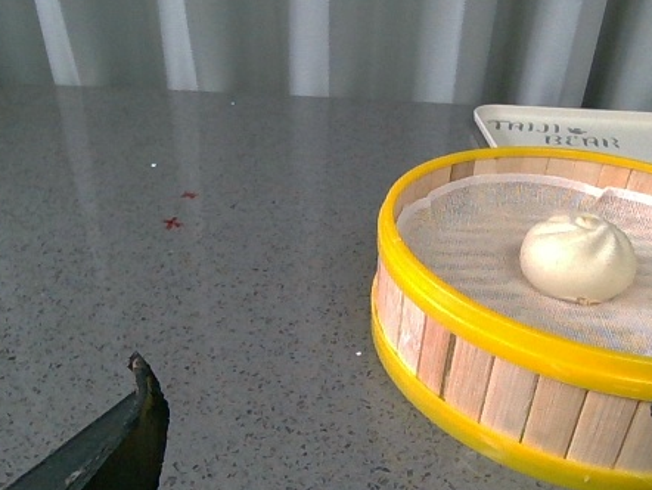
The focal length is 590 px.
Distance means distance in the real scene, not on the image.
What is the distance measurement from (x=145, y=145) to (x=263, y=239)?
0.229 metres

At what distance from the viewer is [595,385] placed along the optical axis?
19.8 centimetres

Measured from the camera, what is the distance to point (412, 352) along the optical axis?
10.05 inches

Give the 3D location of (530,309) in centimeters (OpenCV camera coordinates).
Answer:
(10.1, 3.2, 28.6)

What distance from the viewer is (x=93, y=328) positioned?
1.028ft

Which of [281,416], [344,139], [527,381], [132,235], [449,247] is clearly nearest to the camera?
[527,381]

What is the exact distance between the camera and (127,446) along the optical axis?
8.3cm

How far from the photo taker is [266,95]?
2.432 feet

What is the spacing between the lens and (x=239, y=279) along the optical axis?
356 millimetres

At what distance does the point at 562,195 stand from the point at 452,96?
0.352 metres

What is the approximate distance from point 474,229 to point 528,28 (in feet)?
1.421

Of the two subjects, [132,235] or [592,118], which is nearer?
[132,235]

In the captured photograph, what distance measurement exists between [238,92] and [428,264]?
50.0 centimetres

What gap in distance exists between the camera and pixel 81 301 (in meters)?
0.336

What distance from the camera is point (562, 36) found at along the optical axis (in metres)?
0.658

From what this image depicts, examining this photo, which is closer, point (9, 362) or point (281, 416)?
point (281, 416)

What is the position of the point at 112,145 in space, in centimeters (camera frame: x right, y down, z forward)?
(-19.9, -9.2, 56.6)

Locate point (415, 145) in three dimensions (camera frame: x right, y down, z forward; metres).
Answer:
(0.089, -0.098, 0.587)

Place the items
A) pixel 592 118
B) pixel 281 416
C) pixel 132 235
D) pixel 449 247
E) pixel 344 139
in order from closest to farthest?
pixel 281 416, pixel 449 247, pixel 132 235, pixel 344 139, pixel 592 118

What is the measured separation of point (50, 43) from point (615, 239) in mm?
658

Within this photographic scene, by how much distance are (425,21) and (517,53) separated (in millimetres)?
118

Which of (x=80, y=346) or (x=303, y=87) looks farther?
(x=303, y=87)

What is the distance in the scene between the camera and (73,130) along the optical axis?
0.606 meters
